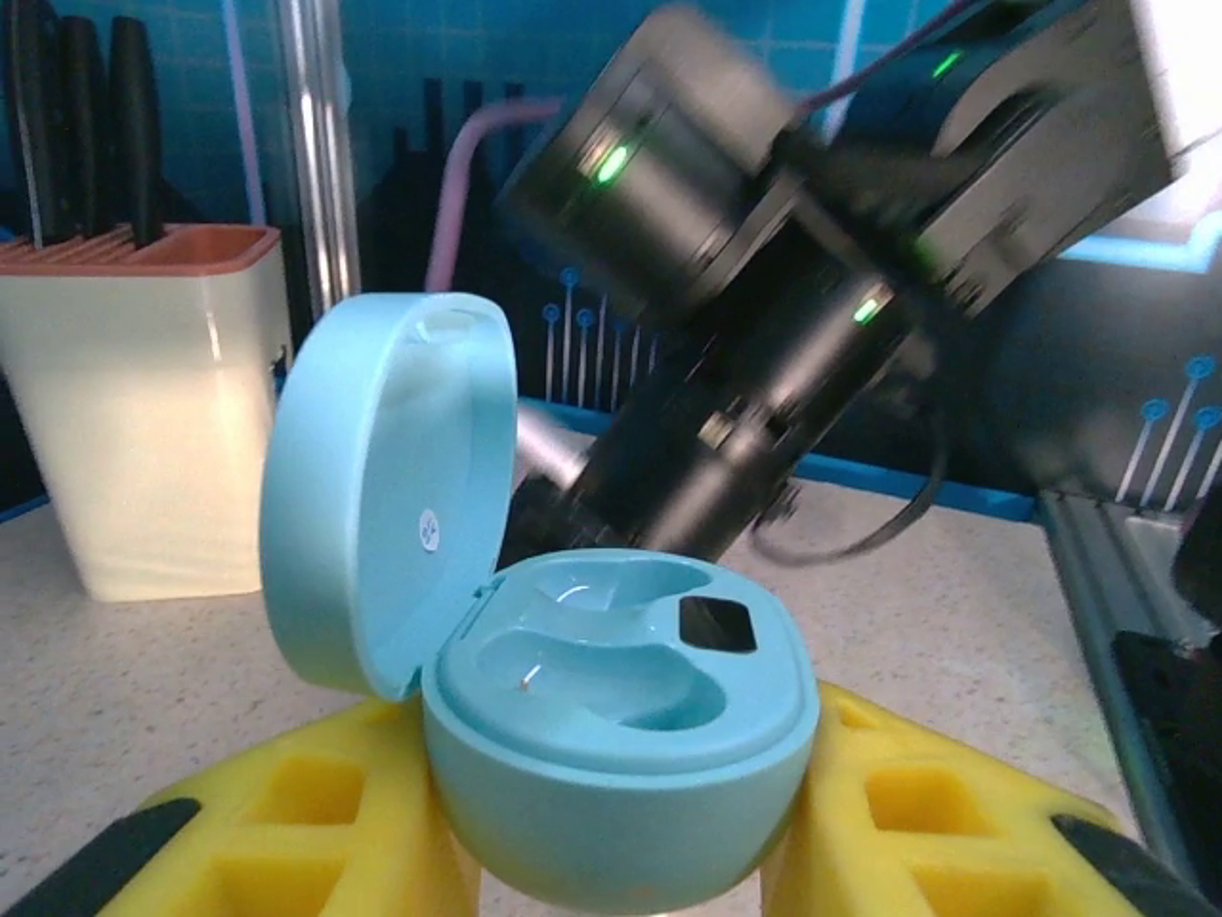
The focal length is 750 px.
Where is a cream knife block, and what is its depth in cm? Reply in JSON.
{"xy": [144, 402], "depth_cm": 39.0}
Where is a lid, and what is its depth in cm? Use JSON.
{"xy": [384, 497], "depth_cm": 7.9}
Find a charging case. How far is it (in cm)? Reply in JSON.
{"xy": [611, 669], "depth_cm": 7.4}
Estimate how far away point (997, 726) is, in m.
0.390
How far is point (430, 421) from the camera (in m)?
0.090
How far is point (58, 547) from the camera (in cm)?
49.2
